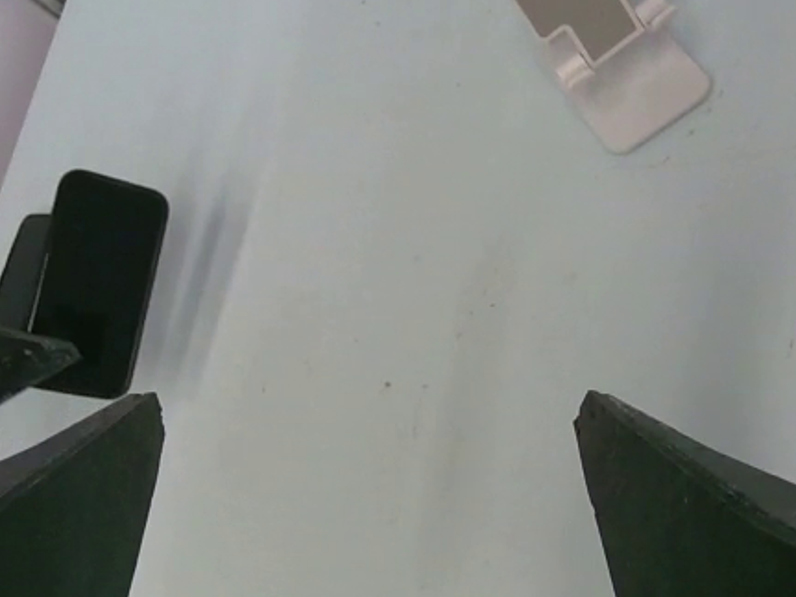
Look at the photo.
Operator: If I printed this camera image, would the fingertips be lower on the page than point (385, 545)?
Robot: No
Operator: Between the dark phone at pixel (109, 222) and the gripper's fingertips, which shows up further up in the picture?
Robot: The dark phone at pixel (109, 222)
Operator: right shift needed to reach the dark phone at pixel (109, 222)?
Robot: No
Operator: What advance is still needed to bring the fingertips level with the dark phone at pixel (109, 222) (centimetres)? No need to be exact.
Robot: 30
